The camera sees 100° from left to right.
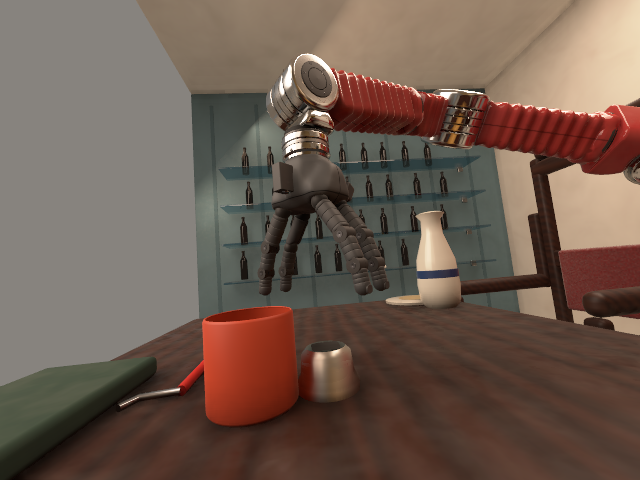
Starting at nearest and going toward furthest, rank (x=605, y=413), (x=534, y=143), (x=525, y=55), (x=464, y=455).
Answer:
(x=464, y=455), (x=605, y=413), (x=534, y=143), (x=525, y=55)

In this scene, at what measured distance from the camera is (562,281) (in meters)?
1.308

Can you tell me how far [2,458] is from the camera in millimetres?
184

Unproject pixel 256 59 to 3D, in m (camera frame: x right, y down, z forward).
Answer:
(-0.625, -1.776, 2.653)

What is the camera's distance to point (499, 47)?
108.89 inches

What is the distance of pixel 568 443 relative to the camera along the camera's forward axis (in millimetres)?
182

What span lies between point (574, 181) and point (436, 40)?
1831 millimetres

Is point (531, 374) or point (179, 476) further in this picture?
point (531, 374)

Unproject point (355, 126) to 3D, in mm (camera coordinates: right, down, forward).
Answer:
(53, -169, 403)

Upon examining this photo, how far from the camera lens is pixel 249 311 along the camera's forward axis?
329mm

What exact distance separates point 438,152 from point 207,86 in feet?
9.057

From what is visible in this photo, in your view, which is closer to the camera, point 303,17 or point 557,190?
point 303,17

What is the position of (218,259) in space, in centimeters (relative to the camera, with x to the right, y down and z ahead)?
(-108.5, 20.8, 288.3)

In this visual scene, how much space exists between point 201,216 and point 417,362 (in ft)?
9.722

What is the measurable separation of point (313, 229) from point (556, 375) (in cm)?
276.7

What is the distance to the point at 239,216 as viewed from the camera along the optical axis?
2.959 m

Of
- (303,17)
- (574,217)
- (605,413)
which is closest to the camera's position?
(605,413)

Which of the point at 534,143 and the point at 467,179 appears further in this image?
the point at 467,179

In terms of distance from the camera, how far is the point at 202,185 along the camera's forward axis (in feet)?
9.712

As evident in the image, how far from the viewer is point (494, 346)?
384mm

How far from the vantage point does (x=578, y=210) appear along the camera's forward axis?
2408 mm

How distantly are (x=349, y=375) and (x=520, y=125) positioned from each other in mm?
507

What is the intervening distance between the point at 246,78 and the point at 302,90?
3.130 m
